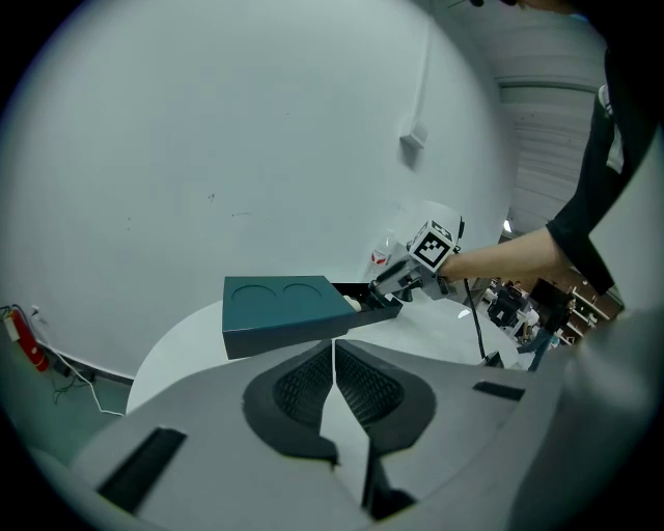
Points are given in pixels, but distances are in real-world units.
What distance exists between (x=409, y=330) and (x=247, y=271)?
490mm

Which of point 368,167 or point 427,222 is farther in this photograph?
point 368,167

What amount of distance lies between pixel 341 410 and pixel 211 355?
0.728ft

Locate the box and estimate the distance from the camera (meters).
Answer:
[279, 311], 0.252 meters

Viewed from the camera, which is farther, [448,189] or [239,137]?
[448,189]

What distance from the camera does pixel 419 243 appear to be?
0.878 ft

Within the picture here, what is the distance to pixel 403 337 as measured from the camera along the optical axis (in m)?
0.367

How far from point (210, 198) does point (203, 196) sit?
16 millimetres

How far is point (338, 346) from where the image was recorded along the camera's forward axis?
98 millimetres

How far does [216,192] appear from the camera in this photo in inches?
11.81

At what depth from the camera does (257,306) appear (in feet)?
0.809

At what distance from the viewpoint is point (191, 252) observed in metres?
0.325

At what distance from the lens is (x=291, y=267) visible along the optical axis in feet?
1.514

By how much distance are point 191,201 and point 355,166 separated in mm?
438

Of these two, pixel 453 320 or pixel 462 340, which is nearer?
pixel 462 340

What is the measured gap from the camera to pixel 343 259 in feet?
1.729

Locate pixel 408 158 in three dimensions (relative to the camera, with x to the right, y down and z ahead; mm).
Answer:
(268, -373, 452)

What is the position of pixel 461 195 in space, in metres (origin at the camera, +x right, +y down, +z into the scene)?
(0.691, -0.370, 0.653)
